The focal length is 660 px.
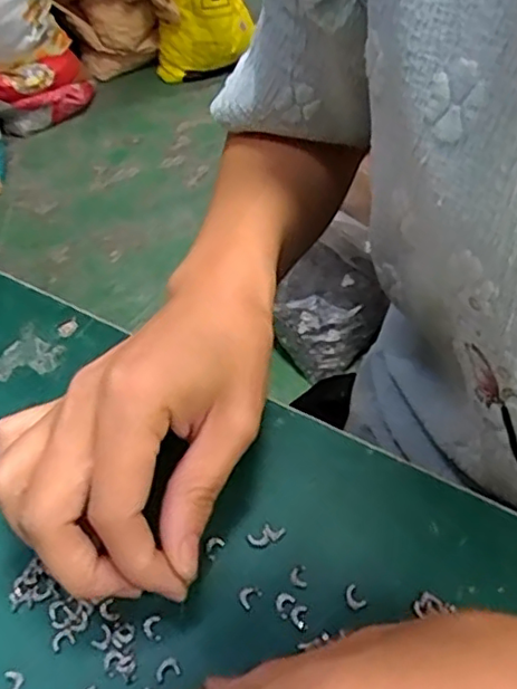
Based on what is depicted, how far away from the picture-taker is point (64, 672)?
229 millimetres

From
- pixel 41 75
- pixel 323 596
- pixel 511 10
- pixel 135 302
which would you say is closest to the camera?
pixel 511 10

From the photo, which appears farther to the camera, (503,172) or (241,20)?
(241,20)

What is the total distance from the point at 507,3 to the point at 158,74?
6.671ft

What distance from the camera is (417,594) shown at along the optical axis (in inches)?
9.52

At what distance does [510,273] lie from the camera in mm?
202

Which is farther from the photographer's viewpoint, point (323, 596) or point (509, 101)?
point (323, 596)

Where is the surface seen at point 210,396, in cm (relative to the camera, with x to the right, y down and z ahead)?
(-1.6, 1.8, 22.6)

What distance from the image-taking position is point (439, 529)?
258 mm

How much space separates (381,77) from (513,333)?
0.100 meters

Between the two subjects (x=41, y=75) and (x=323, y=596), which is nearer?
(x=323, y=596)

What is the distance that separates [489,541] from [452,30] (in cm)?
18.0

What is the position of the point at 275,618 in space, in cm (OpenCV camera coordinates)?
(0.6, 9.4, 23.8)

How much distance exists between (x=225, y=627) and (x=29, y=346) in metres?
0.163

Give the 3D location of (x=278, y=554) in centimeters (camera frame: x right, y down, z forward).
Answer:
(0.7, 7.7, 25.2)

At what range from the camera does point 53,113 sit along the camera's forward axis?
6.164 ft

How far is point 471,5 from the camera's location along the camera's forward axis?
19.5cm

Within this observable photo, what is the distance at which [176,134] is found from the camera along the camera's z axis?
1.849 m

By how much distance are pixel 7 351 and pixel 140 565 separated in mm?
154

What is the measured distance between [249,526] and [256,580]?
0.020m

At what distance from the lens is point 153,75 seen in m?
2.027

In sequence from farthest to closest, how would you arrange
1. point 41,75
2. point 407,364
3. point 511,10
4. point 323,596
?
point 41,75 > point 407,364 > point 323,596 > point 511,10

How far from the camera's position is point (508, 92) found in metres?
0.188
